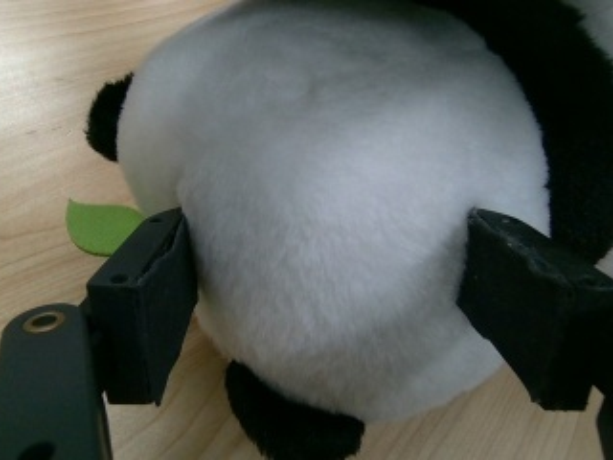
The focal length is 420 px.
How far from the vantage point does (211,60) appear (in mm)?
113

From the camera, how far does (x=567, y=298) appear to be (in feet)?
0.21

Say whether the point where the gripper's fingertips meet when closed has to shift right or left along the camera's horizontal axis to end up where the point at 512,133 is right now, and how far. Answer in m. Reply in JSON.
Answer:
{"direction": "right", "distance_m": 0.049}

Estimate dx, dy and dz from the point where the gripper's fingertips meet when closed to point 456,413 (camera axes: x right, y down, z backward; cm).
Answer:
(5.6, 7.1, -5.6)

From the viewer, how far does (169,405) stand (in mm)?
140

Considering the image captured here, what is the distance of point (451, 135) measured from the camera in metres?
0.10

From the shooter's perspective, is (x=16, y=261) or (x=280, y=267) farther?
(x=16, y=261)

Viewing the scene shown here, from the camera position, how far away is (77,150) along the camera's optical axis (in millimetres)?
191

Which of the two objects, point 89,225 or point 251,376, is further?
point 89,225

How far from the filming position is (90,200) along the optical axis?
0.581 ft

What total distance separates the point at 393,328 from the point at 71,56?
0.24m

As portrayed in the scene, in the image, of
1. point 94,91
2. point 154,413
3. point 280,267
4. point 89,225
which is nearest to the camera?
point 280,267

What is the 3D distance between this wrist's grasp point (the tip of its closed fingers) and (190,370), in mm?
76

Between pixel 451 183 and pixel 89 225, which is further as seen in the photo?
pixel 89 225

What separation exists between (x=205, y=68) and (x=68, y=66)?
0.16m

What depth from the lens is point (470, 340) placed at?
0.10 m

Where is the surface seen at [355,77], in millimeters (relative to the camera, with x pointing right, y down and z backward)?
(12, -38, -104)

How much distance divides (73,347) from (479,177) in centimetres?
8.3

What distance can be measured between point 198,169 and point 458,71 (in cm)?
7.1

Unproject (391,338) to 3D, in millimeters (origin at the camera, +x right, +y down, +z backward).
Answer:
(18, 22, -87)

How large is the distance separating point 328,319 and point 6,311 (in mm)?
125

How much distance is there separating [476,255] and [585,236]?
0.04 metres

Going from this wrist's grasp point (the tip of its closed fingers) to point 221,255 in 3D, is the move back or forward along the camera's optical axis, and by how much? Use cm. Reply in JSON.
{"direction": "back", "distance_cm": 2.4}

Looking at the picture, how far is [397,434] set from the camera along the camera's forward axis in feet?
0.51

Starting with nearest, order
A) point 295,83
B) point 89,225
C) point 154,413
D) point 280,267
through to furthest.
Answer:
point 280,267 < point 295,83 < point 154,413 < point 89,225

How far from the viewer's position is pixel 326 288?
83 millimetres

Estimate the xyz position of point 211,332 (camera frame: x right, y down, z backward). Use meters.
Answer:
(-0.023, 0.025, -0.100)
